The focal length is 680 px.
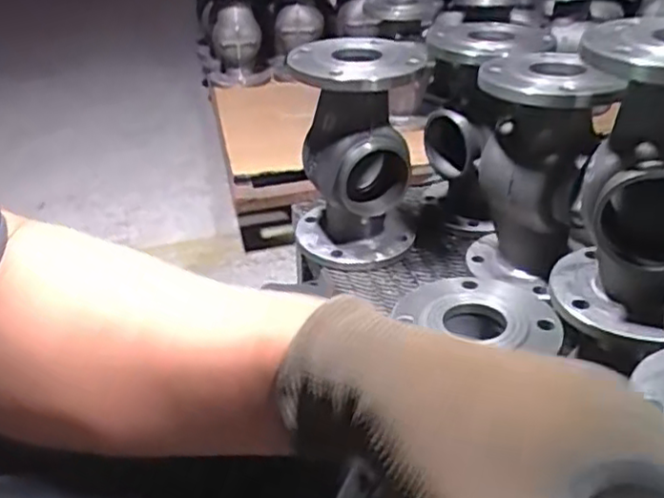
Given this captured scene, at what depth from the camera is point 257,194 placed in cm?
134.6

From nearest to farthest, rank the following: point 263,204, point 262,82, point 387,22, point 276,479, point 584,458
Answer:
point 584,458 < point 276,479 < point 263,204 < point 387,22 < point 262,82

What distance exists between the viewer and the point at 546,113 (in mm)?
783

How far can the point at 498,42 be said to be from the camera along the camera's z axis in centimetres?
97.2

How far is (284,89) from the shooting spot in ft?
5.896

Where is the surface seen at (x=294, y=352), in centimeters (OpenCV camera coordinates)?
(-1.4, 3.8, 24.7)

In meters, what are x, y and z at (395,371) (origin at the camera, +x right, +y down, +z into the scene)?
(0.021, 0.041, 0.229)

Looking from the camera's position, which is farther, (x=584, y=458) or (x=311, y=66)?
(x=311, y=66)

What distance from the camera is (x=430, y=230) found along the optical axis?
1.072 m

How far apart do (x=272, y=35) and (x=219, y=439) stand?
188.2cm

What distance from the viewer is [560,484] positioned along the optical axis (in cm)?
20.5

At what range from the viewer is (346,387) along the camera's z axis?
9.35 inches

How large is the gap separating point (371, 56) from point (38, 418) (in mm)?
715

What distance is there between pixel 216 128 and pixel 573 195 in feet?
4.168

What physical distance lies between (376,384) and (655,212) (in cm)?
50.9

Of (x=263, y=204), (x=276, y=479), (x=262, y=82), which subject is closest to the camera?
(x=276, y=479)

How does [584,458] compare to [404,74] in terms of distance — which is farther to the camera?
[404,74]

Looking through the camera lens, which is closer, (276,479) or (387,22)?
(276,479)

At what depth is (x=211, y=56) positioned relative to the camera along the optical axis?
2.201 m

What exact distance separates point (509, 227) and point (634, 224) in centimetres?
23.6

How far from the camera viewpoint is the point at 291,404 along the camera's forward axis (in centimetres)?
25.2

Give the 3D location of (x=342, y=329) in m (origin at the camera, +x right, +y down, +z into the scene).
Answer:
(0.004, 0.029, 0.244)

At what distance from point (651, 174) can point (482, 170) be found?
33.9 centimetres
